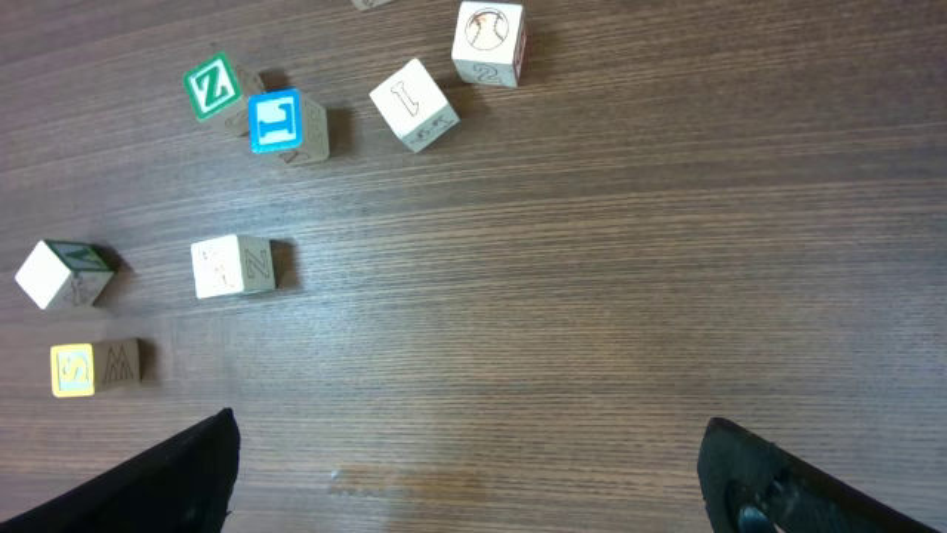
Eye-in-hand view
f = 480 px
Lining my fingers up with the pale wooden cube located at (64, 274) takes a sideways move of 23 cm to the left.
Only counting the approach direction, the white cube located at (409, 98) is forward of the fingertip plane by 17 cm.
In the wrist camera image, the vertical offset of the white cube located at (409, 98) from the gripper's pointing line is 5 cm up.
The gripper's remaining advance to be level with the yellow cube located at (93, 367) is 15 cm.
The side-to-side move that centers the gripper on the yellow cube located at (93, 367) is 21 cm to the left.
To be in line with the white cube located at (409, 98), the fingertips should slide 3 cm to the left.
